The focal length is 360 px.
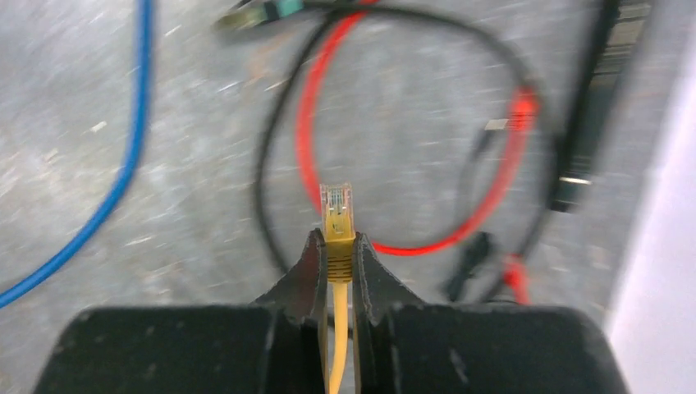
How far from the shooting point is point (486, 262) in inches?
11.53

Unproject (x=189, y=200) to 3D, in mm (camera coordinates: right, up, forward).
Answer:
(-92, -1, 208)

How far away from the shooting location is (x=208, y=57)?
0.19 meters

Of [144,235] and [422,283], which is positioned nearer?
[144,235]

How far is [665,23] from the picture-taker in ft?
1.04

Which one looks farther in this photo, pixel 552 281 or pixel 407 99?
pixel 552 281

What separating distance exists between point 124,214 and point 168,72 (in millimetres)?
82

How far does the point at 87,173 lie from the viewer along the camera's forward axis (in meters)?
0.19

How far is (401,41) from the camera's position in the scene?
0.23 m

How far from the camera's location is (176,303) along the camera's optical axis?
0.721ft

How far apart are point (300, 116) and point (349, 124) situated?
3.3 centimetres

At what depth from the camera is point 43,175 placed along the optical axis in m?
0.18

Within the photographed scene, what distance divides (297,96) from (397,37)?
0.08m

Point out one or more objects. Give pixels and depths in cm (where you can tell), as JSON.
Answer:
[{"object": "black cable", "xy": [264, 149]}, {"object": "yellow plug", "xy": [337, 215], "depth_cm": 13.3}, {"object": "glossy red cable", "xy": [312, 107]}]

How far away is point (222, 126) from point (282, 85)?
0.140 feet

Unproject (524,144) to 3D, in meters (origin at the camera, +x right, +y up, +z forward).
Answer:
(0.147, 0.044, 0.291)

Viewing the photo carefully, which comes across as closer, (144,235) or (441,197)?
(144,235)

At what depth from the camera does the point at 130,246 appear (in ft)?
0.66
